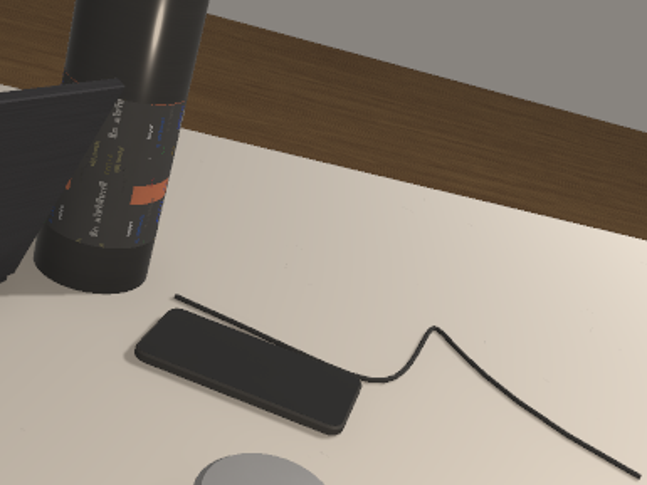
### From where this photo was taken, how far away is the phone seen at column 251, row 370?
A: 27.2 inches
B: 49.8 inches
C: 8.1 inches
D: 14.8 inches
A

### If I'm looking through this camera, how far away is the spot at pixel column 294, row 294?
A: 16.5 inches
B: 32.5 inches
B

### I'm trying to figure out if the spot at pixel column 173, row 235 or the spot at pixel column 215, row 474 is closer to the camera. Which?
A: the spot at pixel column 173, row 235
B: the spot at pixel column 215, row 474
B

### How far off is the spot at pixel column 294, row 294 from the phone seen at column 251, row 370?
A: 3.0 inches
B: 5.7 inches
B

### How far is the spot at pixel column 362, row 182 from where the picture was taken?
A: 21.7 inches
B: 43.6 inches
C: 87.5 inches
B

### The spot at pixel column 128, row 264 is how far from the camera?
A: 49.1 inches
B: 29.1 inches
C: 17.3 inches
B

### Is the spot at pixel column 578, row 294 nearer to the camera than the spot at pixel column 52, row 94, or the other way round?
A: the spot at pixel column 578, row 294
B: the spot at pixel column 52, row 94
B

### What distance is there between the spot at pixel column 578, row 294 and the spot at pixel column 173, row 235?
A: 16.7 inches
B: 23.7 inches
A

